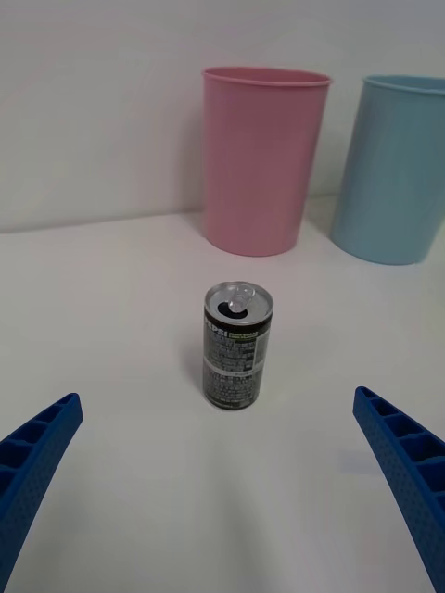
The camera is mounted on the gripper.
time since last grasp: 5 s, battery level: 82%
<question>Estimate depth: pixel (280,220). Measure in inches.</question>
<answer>About 19.8 inches</answer>
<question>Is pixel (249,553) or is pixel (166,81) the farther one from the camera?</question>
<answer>Pixel (166,81)</answer>
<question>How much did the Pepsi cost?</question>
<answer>I can't tell its price from the photo.</answer>
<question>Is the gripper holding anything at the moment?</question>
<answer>No, nothing</answer>
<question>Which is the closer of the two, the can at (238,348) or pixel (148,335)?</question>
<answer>The can at (238,348)</answer>
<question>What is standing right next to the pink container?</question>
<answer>A light blue container</answer>
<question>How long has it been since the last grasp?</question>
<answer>5 s</answer>
